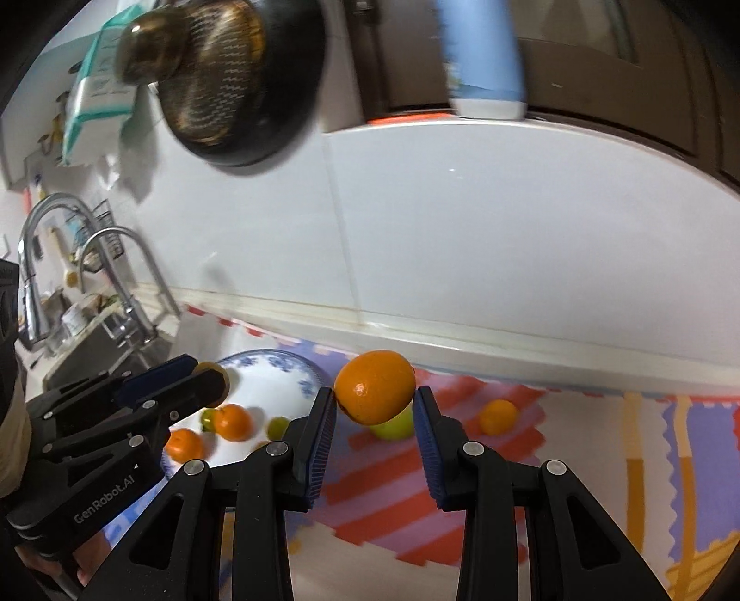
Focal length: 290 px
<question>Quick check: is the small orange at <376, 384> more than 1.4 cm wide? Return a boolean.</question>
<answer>true</answer>
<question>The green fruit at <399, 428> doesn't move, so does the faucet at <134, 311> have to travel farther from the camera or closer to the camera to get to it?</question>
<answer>closer</answer>
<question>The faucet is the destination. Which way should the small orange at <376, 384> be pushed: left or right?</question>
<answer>left</answer>
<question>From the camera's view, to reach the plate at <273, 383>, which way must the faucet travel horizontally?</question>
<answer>right</answer>
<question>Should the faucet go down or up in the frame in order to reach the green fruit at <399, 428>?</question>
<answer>down</answer>
